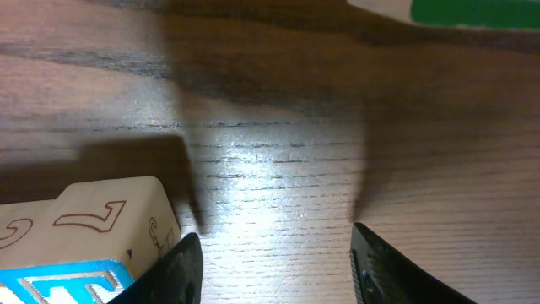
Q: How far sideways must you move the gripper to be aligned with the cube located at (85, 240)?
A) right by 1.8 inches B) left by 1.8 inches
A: B) left by 1.8 inches
